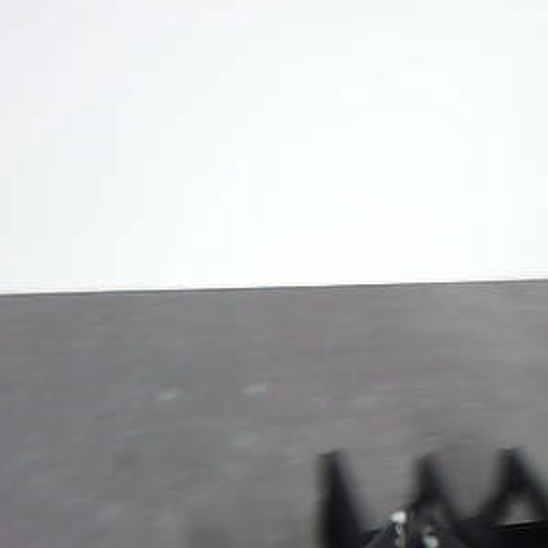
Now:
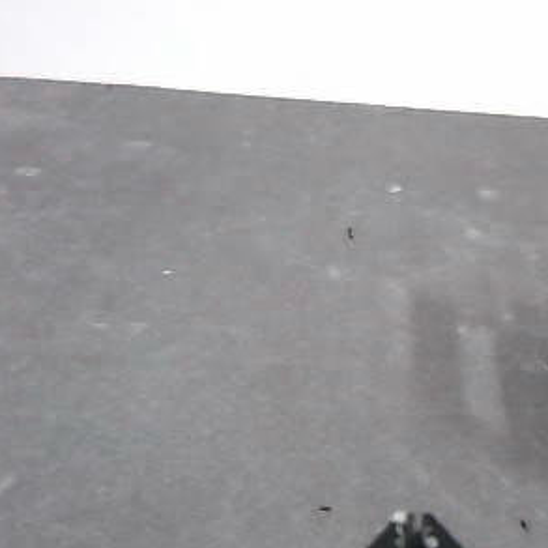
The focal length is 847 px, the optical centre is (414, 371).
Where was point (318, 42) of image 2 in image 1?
[81, 239]
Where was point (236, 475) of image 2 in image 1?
out of view
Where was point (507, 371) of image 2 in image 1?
out of view
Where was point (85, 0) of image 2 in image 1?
out of view
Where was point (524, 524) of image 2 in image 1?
out of view
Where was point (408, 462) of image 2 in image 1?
out of view
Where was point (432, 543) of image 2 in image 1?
on the gripper
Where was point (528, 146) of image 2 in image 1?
[292, 325]
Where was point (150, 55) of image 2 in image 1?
out of view
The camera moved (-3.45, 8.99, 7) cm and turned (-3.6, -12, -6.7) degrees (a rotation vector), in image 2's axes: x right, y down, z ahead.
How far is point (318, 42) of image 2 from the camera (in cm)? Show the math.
Match in image 1: (81, 239)
Lens distortion: small
Corrected for the turn = (81, 239) rotated by (3.6, 12, 6.7) degrees = (289, 166)
Shift in y = 166 - 42 = 124 px
Pixels from centre = 166 - 371 = -205 px
Depth = (focal length * move down - pixels from centre * move ahead) / shift = (847 * 8.99 - (-205) * 7) / 124 = (7614.53 - (-1435)) / 124 = 9049.53 / 124 = 73.0 cm
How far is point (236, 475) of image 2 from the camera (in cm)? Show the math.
Match in image 1: out of view, so can't triangulate
Estimated depth: about 31.6 cm
